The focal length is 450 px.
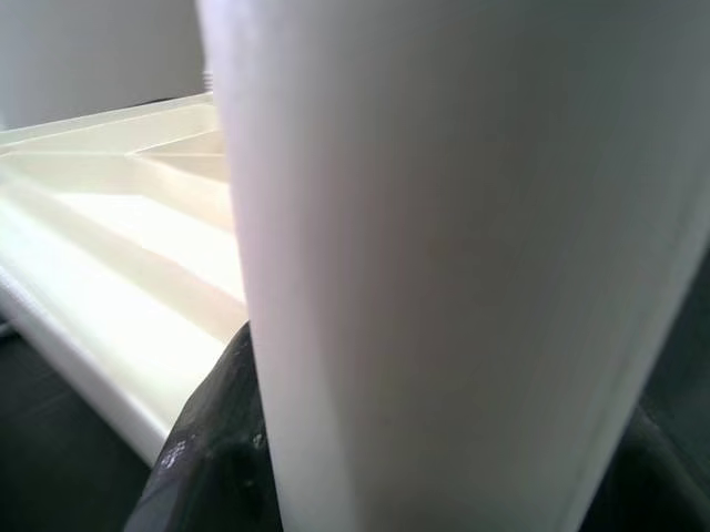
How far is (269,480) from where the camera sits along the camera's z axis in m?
0.061

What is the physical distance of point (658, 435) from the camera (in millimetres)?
61

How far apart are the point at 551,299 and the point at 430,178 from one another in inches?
0.83

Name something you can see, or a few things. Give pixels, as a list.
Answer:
- leg [443,277]

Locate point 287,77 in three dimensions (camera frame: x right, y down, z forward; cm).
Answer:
(-0.7, -1.9, 4.7)

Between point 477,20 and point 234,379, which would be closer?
point 477,20

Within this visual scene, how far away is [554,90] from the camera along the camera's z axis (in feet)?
0.153

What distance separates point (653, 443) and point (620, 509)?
0.010 m

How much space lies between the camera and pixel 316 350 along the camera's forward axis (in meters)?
0.060

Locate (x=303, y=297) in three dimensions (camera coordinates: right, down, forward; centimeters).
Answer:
(-0.7, 0.5, 6.0)

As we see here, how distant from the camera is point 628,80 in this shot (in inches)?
1.80

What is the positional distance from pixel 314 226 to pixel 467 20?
28 mm

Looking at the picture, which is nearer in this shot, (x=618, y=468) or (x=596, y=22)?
(x=596, y=22)

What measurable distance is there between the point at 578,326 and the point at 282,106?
4.4 centimetres

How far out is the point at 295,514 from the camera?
63 mm

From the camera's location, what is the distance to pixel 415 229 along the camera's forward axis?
2.10 inches

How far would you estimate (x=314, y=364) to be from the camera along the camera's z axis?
0.060 m
